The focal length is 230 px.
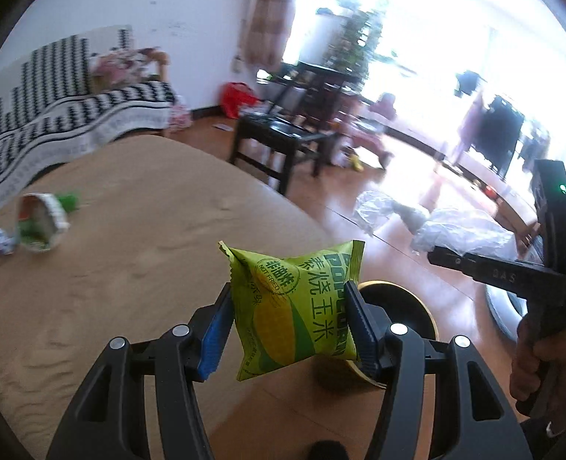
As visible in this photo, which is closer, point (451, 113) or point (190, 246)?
point (190, 246)

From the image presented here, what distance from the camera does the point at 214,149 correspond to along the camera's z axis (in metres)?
1.386

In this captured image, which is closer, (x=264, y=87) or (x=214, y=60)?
(x=214, y=60)

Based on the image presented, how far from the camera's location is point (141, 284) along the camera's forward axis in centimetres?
17.7

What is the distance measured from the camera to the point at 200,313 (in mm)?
86

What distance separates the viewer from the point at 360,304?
88mm

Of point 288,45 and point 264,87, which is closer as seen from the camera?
point 288,45

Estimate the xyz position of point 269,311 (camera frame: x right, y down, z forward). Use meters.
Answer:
(-0.006, 0.036, 0.096)

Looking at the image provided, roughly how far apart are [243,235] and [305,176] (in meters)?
1.104

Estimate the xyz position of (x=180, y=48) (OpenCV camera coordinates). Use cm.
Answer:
(-82.6, -143.5, 123.8)

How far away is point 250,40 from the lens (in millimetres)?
1620

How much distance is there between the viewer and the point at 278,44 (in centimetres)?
160.5

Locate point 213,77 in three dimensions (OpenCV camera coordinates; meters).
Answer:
(-0.648, -1.404, 1.678)

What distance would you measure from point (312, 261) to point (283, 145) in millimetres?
977

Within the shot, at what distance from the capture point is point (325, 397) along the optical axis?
47.5 cm

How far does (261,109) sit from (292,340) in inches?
90.31

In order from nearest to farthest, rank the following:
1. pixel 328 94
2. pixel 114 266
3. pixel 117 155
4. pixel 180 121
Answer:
pixel 114 266 < pixel 117 155 < pixel 328 94 < pixel 180 121

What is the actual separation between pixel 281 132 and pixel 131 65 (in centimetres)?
85.4

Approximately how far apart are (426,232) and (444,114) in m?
3.084

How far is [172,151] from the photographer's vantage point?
369 mm

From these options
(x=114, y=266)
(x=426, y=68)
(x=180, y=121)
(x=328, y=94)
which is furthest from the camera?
(x=426, y=68)

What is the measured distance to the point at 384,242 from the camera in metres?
0.987

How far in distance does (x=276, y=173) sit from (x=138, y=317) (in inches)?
38.60
